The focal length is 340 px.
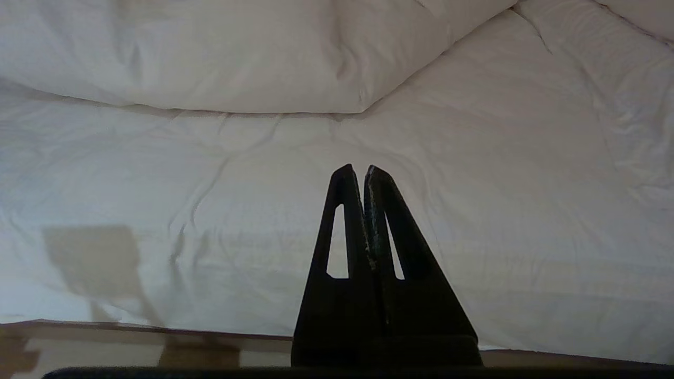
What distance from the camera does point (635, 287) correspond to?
423mm

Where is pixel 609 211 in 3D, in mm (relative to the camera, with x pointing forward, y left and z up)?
(456, -366, -28)

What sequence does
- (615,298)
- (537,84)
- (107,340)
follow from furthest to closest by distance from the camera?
(107,340)
(537,84)
(615,298)

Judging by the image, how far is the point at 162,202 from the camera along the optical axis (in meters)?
0.47

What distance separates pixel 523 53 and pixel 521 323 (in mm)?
638

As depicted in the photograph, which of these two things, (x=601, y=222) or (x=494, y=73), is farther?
(x=494, y=73)

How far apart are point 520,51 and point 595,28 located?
0.15 meters

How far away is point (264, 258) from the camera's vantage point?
466mm

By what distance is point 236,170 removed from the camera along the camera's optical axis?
19.84 inches

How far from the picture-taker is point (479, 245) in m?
0.43

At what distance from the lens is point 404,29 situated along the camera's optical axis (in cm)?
62.3

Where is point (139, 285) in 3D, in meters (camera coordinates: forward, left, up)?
(0.510, 0.297, -0.142)

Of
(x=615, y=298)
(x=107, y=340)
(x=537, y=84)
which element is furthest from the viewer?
(x=107, y=340)

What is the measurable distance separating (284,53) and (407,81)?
296mm

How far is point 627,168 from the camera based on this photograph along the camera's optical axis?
19.74 inches

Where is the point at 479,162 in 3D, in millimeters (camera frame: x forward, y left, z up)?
(511, -212, 42)

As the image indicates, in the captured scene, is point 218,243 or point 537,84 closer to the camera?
point 218,243

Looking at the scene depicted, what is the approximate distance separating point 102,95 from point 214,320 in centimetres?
42.2

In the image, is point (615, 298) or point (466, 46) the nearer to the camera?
point (615, 298)

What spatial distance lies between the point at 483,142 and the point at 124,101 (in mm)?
609

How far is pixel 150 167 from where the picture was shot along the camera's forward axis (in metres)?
0.51

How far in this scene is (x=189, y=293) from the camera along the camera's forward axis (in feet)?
1.69

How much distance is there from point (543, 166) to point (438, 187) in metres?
0.17
